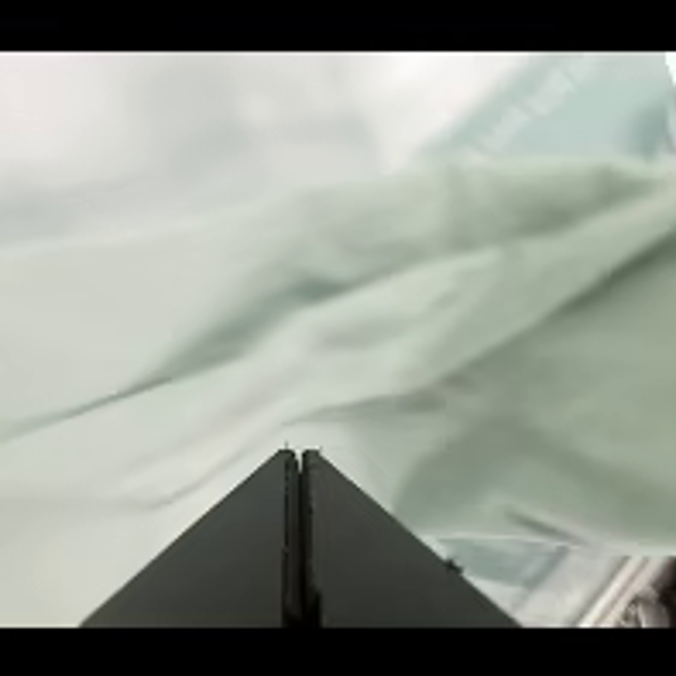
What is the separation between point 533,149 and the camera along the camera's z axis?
15.59 inches

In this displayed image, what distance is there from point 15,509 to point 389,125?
7.94 inches

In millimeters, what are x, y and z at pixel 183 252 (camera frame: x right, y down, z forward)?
(-54, -30, 285)

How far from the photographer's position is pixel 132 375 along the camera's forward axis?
285mm

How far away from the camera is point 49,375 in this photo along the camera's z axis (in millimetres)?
265

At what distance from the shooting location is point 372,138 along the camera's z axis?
0.33 metres

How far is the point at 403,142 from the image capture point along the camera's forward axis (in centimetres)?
34.0

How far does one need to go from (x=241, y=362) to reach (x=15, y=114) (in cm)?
11.9

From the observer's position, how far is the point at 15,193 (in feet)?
0.80

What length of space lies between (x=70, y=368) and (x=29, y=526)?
0.06 meters

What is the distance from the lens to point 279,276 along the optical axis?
313mm

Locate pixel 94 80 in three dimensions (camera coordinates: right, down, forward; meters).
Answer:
(-0.075, -0.079, 0.252)

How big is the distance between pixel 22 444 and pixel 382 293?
156 mm

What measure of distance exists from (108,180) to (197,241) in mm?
39

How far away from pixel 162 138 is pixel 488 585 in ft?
0.97

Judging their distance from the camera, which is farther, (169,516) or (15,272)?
(169,516)

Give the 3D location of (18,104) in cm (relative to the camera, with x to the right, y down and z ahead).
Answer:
(-9.3, -6.8, 23.8)

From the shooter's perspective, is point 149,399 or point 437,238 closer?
point 149,399

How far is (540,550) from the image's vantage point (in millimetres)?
466

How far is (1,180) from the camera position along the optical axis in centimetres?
23.9

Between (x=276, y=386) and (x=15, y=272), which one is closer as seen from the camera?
(x=15, y=272)
